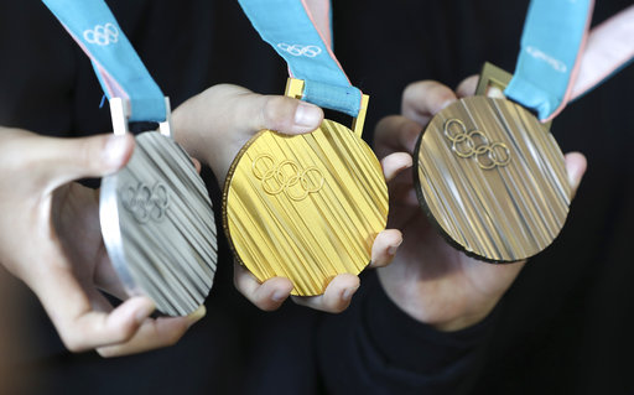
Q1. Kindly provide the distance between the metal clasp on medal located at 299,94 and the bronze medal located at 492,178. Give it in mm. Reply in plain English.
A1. distance from the metal clasp on medal located at 299,94 to the bronze medal located at 492,178 is roughly 127mm

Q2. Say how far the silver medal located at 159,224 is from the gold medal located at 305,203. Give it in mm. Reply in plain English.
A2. The distance separating the silver medal located at 159,224 and the gold medal located at 305,203 is roughly 89mm.

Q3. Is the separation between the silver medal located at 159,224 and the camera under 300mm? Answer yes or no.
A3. no

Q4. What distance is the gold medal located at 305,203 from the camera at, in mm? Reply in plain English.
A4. Looking through the camera, the gold medal located at 305,203 is about 486mm away.

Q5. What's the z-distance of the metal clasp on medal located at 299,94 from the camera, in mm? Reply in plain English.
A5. The metal clasp on medal located at 299,94 sits 490mm from the camera.

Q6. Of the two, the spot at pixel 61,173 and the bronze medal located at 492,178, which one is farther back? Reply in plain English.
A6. Of the spot at pixel 61,173 and the bronze medal located at 492,178, the more distant from the viewpoint is the bronze medal located at 492,178.

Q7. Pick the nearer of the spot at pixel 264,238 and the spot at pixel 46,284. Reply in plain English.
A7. Of the spot at pixel 264,238 and the spot at pixel 46,284, nearest the camera position is the spot at pixel 46,284.

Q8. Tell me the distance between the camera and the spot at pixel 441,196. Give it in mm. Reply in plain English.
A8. From the viewpoint of this photo, the spot at pixel 441,196 is 517mm away.

